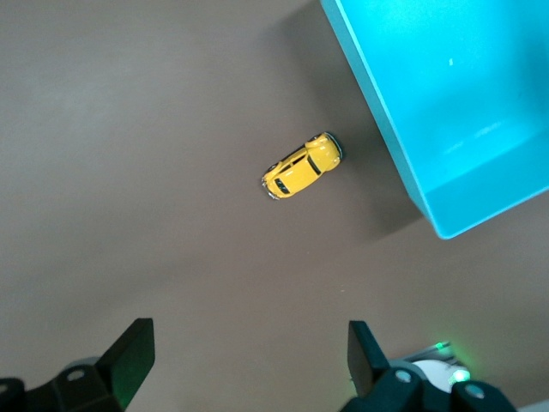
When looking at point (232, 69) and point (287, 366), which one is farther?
point (287, 366)

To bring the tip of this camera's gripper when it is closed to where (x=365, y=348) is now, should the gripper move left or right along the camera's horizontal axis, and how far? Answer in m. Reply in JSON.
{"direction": "right", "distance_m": 0.044}

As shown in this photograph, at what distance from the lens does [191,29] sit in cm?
38.9

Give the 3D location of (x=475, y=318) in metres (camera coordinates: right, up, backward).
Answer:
(0.357, -0.199, -0.591)

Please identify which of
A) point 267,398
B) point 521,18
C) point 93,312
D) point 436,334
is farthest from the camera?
point 267,398

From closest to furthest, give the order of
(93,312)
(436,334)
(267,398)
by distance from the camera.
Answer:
(93,312) < (436,334) < (267,398)

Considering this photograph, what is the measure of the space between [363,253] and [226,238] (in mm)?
215

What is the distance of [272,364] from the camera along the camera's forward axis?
611 millimetres

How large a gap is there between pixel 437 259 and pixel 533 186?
18.8 centimetres

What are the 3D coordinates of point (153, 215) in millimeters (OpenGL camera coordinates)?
(-178, -11, -480)

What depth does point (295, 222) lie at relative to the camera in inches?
19.60

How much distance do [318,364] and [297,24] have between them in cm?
56.0

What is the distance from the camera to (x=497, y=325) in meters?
0.60

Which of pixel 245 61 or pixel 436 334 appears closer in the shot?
pixel 245 61

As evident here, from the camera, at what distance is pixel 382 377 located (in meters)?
0.11

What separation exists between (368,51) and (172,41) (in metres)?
0.24

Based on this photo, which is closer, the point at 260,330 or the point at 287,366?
the point at 260,330

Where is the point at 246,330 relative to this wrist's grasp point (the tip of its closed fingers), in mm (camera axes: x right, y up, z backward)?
(-41, -153, -411)

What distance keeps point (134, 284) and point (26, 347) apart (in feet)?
0.78

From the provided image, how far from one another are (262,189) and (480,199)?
28.5 centimetres

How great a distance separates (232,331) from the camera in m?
0.57

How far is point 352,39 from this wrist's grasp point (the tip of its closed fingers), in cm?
25.5

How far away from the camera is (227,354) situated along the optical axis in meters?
0.59

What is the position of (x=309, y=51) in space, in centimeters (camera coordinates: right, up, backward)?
(4.0, 19.0, -40.5)

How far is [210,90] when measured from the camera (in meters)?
0.42

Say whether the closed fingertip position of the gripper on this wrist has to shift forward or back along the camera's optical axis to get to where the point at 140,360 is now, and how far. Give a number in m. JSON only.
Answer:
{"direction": "back", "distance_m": 0.030}

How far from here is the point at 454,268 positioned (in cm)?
54.4
